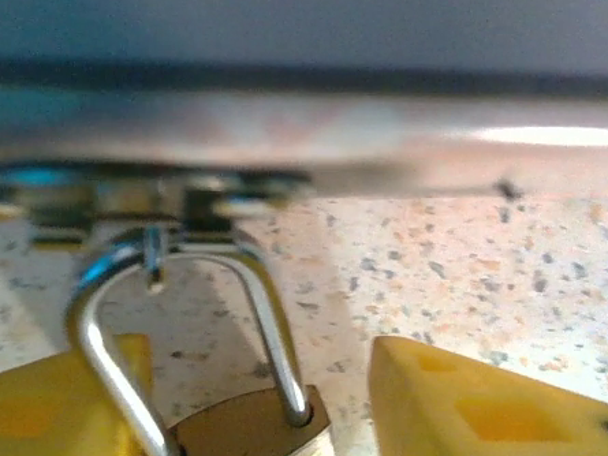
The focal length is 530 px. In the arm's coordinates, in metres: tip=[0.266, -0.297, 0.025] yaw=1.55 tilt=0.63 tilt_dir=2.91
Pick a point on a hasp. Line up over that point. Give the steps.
Hasp: at (135, 201)
Going straight down, the gripper lands at: (249, 351)
Gap right in the image ≈ -0.019 m
Gap up in the image ≈ 0.025 m
Image right, in the arm's axes = (cos(yaw), sin(yaw)) = (cos(1.55), sin(1.55)) = (0.021, 1.000)
Image up, in the arm's axes = (-sin(yaw), cos(yaw)) = (-1.000, 0.021)
Move = gap right * image right + gap up * image up = -0.019 * (0.021, 1.000) + 0.025 * (-1.000, 0.021) = (-0.025, -0.018) m
New position = tip + move = (0.266, -0.297) + (-0.025, -0.018) = (0.241, -0.315) m
Length of the move = sqrt((-0.025)^2 + (-0.018)^2) = 0.031 m
Lined up to begin with (within 0.02 m)? 0.031 >= 0.02, so no
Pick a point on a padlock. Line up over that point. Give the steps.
Padlock: at (241, 449)
Going straight down, the gripper lands at: (249, 351)
Gap right in the image ≈ -0.004 m
Gap up in the image ≈ -0.011 m
Image right, in the arm's axes = (cos(yaw), sin(yaw)) = (cos(1.55), sin(1.55)) = (0.021, 1.000)
Image up, in the arm's axes = (-sin(yaw), cos(yaw)) = (-1.000, 0.021)
Move = gap right * image right + gap up * image up = -0.004 * (0.021, 1.000) + (-0.011) * (-1.000, 0.021) = (0.011, -0.004) m
New position = tip + move = (0.266, -0.297) + (0.011, -0.004) = (0.277, -0.301) m
Length of the move = sqrt(0.011^2 + (-0.004)^2) = 0.012 m
Lined up to begin with (within 0.02 m)? 0.012 < 0.02, so yes
